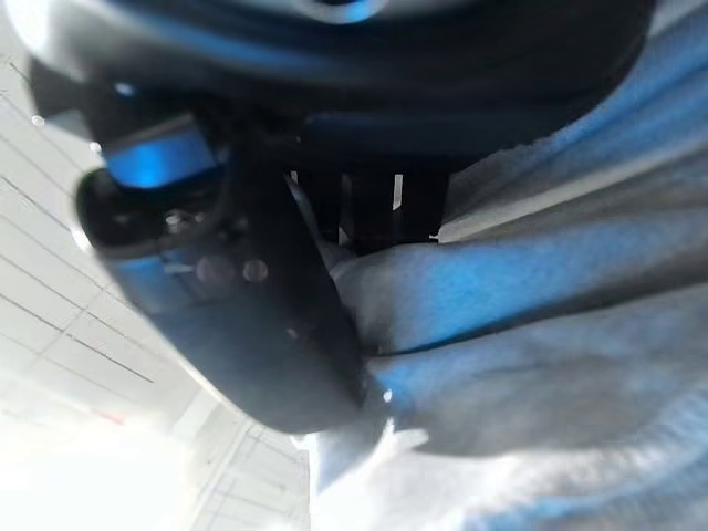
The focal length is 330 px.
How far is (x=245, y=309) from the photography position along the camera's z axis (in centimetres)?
6.2

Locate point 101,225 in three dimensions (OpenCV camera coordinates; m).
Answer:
(-0.041, -0.008, 0.055)

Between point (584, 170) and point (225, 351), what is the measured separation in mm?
90

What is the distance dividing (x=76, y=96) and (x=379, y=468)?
0.310ft

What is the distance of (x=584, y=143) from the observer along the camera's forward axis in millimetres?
76

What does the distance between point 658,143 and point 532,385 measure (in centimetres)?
5.8

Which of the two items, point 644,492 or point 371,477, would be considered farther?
point 371,477

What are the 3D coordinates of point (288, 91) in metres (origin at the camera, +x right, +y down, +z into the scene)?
(-0.010, -0.028, 0.050)

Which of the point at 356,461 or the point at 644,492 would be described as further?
the point at 356,461

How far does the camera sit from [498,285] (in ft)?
0.250

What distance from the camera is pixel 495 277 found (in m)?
0.076

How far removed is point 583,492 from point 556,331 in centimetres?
3.1

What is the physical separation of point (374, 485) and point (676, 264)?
0.084 m

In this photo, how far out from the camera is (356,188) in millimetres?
90

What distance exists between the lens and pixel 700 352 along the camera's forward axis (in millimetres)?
64

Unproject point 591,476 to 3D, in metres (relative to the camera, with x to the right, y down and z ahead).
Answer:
(0.046, 0.039, 0.064)

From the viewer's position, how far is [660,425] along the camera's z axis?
6.2 centimetres

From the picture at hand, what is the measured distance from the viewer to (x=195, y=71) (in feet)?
0.152

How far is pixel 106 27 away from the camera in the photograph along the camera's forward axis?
4.1cm

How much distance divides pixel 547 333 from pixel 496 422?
2.3 centimetres
